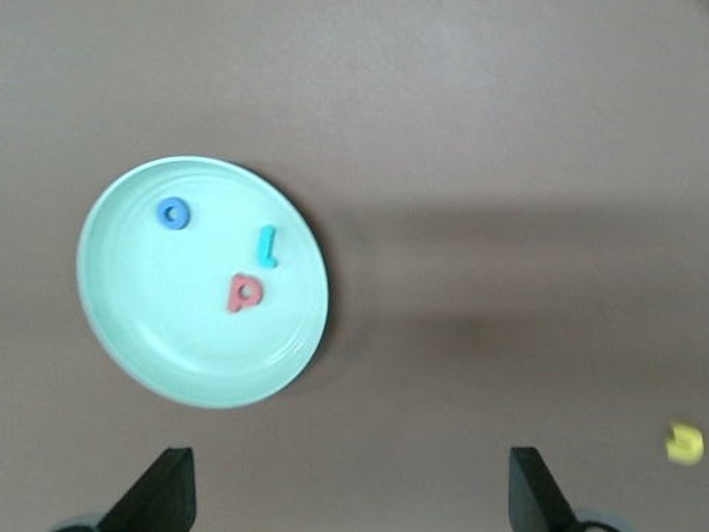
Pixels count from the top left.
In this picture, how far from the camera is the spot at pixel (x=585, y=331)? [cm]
It's 39.5 centimeters away.
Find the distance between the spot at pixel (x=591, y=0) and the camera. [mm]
Close to 337 millimeters.
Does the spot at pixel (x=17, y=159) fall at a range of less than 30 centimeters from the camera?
No
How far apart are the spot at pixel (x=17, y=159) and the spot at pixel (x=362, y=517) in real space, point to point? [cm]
Best guess: 41.4 centimeters.
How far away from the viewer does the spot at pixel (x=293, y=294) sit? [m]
It's 0.417 meters away.
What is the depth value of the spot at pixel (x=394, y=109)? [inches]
14.9 inches, roughly.
